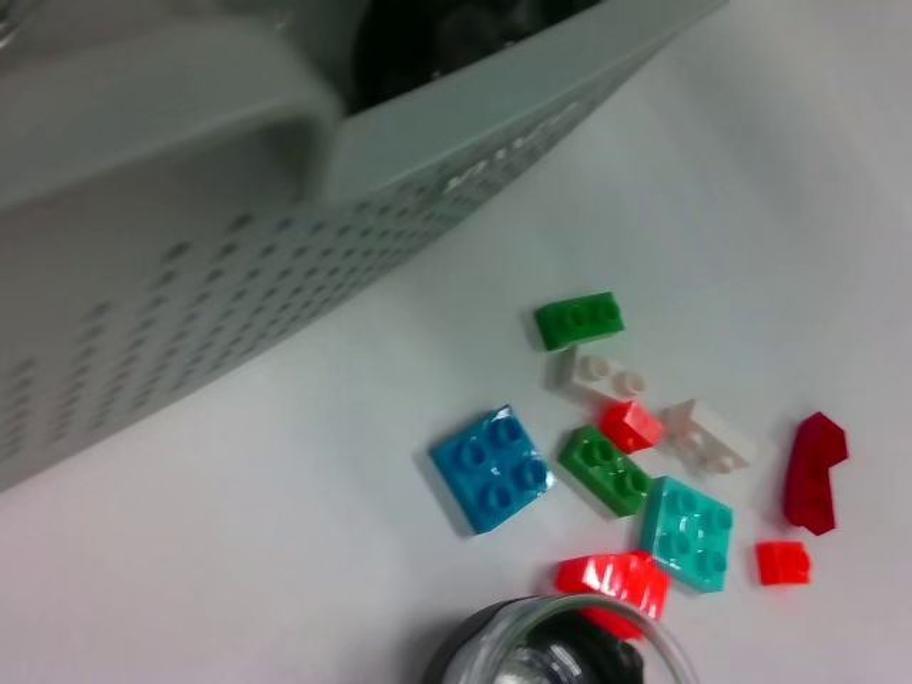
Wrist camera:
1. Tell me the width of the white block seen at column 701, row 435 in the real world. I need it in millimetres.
18 millimetres
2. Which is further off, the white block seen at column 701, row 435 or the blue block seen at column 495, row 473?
the white block
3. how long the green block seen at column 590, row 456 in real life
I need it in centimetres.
3.3 centimetres
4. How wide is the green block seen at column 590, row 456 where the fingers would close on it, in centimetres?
1.7 centimetres
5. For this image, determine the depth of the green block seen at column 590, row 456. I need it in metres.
0.293 metres
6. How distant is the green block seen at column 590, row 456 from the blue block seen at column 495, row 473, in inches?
1.5 inches
